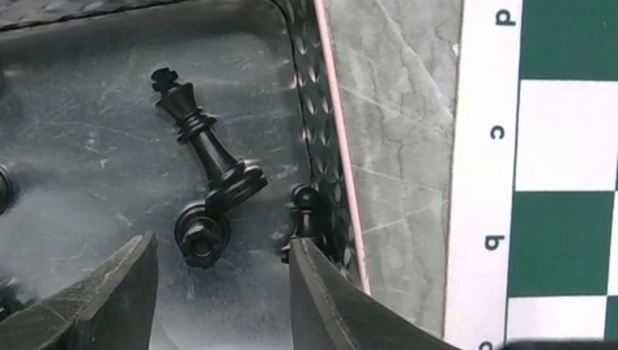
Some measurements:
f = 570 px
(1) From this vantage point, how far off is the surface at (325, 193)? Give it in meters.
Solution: 0.171
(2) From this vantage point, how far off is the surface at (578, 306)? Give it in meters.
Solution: 0.210
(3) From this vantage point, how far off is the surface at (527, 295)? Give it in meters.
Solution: 0.206
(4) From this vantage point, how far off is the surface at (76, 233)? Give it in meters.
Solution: 0.171
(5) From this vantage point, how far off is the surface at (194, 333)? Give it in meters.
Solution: 0.182
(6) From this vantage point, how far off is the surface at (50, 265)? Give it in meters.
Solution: 0.171
